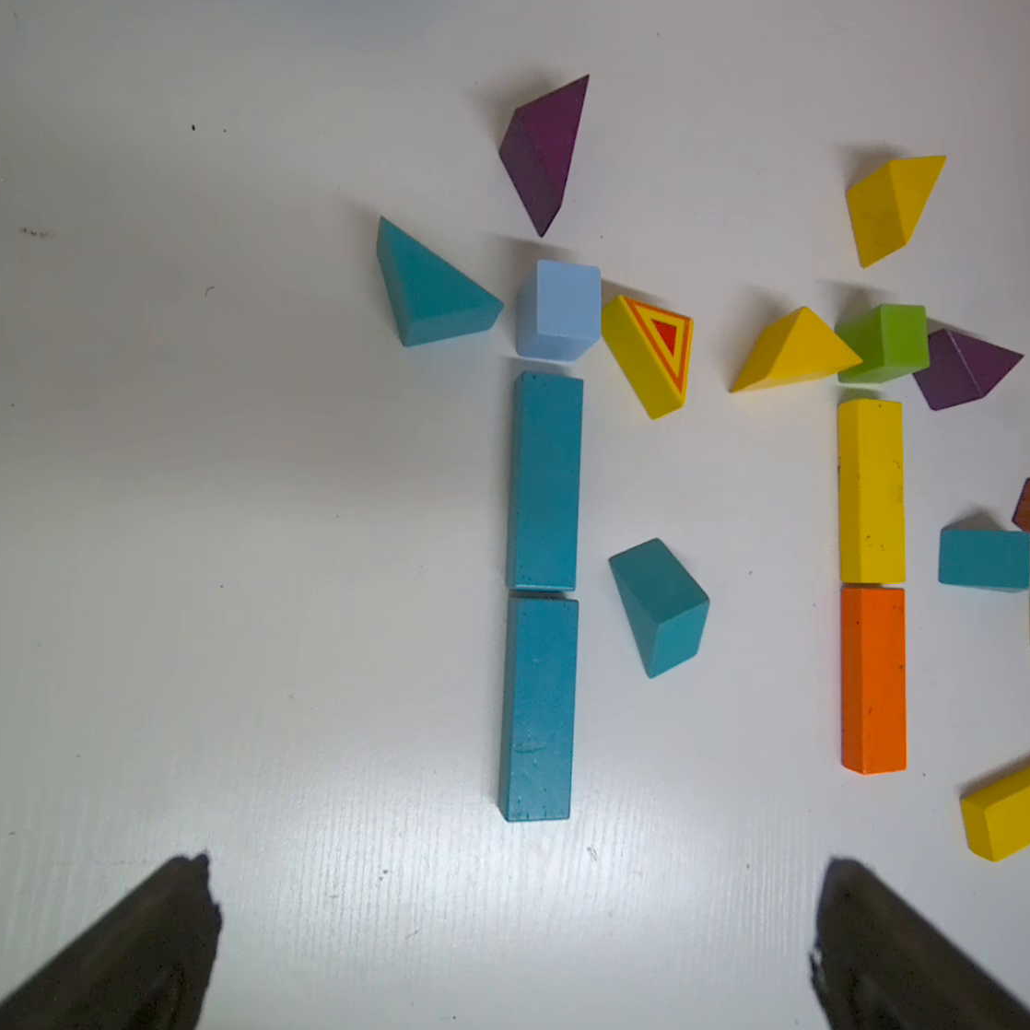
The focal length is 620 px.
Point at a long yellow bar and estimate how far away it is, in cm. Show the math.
Location: (870, 422)
Endpoints: (869, 399), (873, 583)
Size in pixels = √((873 - 869)² + (583 - 399)²) = 184 px
Real size ≈ 9.0 cm
Depth = focal length × real size / size in pixels = 620 × 9.0 / 184 = 30.3 cm
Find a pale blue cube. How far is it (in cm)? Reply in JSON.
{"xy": [562, 292], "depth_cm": 25.9}
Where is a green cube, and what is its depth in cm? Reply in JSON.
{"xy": [888, 333], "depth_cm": 30.8}
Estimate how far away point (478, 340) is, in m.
0.28
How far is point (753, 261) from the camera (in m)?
0.32
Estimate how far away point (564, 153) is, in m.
0.26
